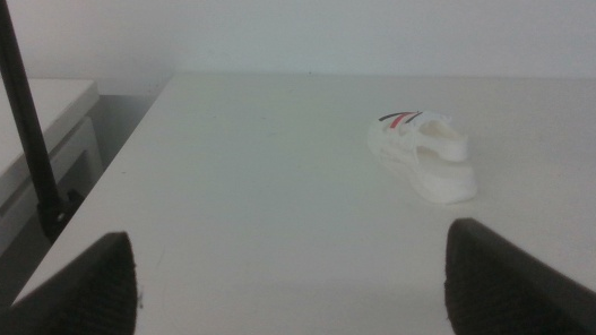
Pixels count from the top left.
To close the sideways distance to the shoe, should the arm shift left or right as seen by the wrist camera?

Right

Sideways bump of the shoe with the gripper: trailing edge is left or right, camera view?

Left

